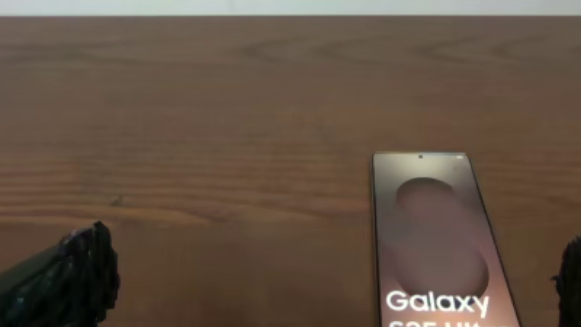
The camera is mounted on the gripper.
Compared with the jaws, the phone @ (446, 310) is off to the right.
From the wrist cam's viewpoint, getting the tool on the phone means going down.
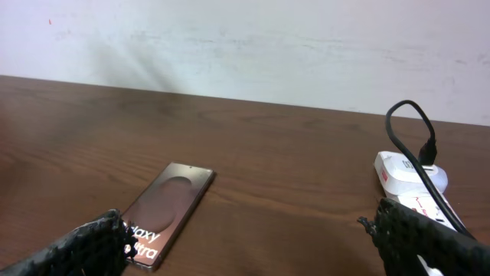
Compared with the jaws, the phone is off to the left.
